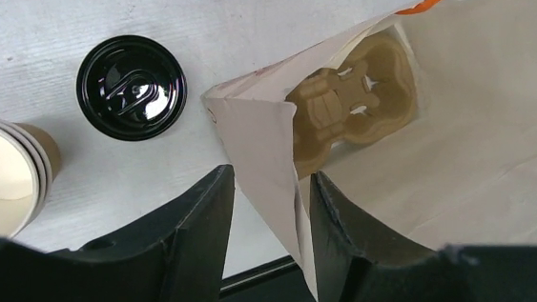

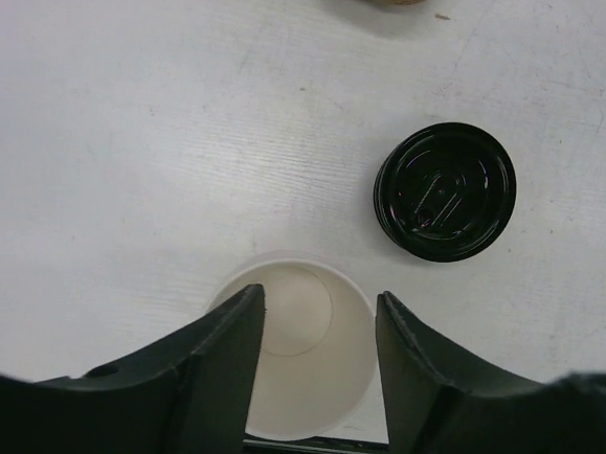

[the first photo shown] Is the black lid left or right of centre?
left

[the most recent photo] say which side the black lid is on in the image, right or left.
right

